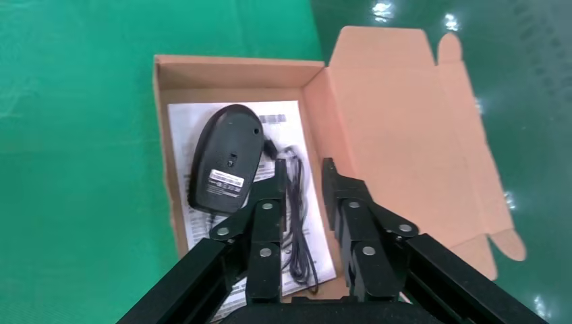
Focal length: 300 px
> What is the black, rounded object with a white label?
It is a computer mouse, lying upside down.
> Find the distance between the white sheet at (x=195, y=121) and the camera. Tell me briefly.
Roughly 285 mm.
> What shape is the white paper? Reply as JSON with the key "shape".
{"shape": "rectangle"}
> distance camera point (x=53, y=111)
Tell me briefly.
Roughly 251 mm from the viewpoint.
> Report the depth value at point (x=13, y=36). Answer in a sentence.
It's about 249 mm away.
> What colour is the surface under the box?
Green
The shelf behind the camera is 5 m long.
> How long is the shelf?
The shelf is 5 m long.
